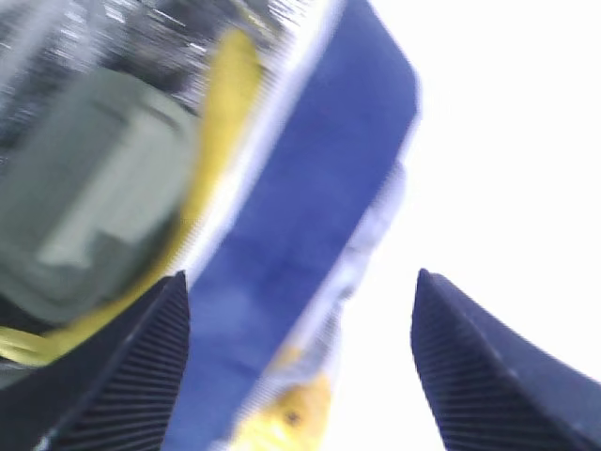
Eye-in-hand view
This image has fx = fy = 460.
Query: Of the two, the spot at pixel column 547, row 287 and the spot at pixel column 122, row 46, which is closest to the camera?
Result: spot at pixel column 547, row 287
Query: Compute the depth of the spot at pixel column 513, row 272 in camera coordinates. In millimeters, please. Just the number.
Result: 308
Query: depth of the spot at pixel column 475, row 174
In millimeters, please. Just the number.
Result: 319
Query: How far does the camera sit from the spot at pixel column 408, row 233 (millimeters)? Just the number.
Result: 319
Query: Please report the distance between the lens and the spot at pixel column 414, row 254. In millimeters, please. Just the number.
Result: 317
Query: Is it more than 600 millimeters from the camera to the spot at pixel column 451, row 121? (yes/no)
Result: No
